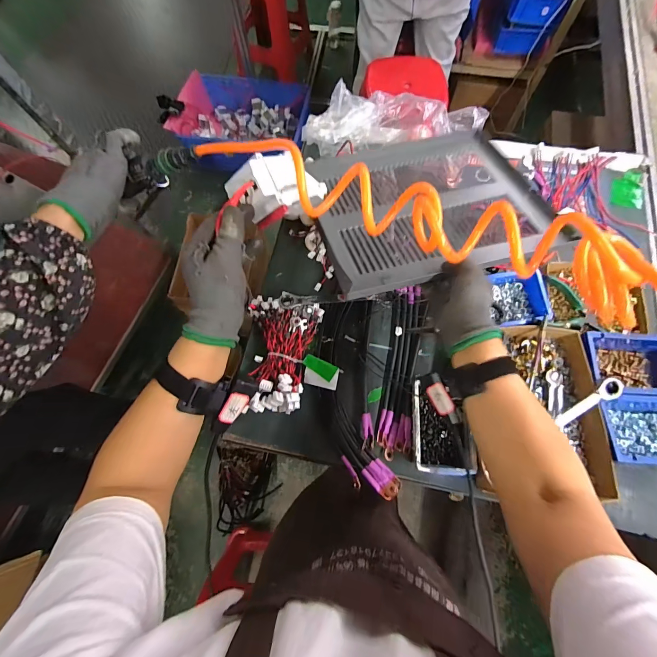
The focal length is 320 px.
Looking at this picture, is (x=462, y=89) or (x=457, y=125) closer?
(x=457, y=125)

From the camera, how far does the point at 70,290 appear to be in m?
0.324

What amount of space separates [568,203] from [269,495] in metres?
1.253

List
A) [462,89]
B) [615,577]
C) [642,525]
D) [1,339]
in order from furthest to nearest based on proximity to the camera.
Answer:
[462,89]
[642,525]
[1,339]
[615,577]

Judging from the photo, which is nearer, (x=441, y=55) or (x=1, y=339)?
(x=1, y=339)

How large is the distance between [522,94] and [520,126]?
0.431ft

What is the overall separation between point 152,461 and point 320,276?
438mm

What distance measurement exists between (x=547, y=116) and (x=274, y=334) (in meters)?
1.911

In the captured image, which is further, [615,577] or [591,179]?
[591,179]

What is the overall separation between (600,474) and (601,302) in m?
0.394

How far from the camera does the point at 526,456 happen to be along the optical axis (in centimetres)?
30.9

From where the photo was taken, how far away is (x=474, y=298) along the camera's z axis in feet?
1.252

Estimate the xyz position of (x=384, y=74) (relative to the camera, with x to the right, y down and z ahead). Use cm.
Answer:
(18.9, -85.6, 109.2)

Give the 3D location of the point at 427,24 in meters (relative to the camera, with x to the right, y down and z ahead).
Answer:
(0.340, -1.036, 1.107)

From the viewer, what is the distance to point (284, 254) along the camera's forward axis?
2.278 ft

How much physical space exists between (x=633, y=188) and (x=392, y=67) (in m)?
0.839

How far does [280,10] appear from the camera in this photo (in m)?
1.560

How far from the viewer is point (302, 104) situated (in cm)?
161.5

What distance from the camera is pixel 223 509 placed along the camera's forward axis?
1083mm

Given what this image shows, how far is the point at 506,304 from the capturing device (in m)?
0.611

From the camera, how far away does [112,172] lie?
365 mm

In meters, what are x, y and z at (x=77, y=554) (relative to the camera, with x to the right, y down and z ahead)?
(-0.176, 0.158, 0.227)

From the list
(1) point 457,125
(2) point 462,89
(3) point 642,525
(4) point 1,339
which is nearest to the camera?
(4) point 1,339
